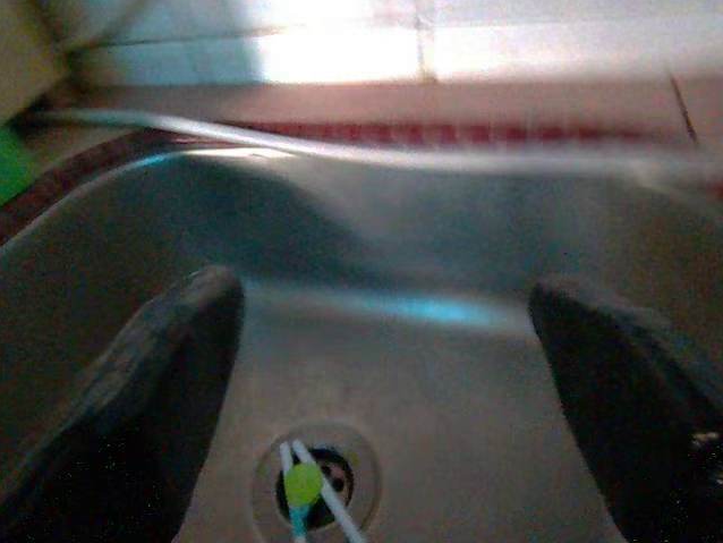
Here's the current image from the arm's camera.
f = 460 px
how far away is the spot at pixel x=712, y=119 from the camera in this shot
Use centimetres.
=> 22.6
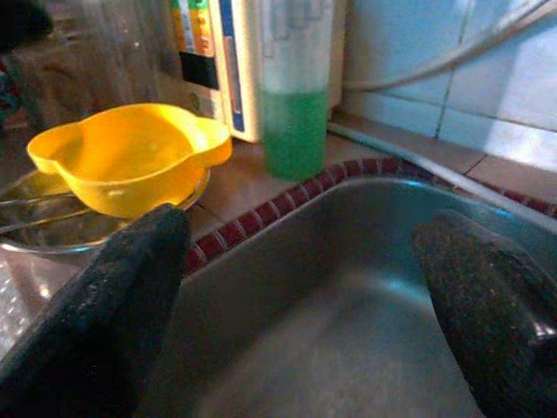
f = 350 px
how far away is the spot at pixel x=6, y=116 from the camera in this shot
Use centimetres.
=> 43.8
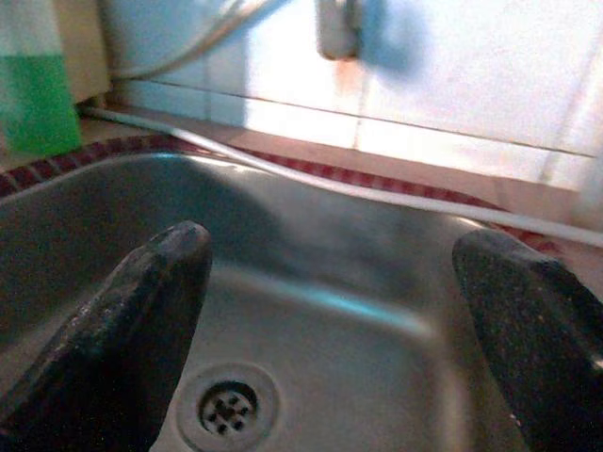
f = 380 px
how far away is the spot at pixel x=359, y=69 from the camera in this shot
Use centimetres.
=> 38.9
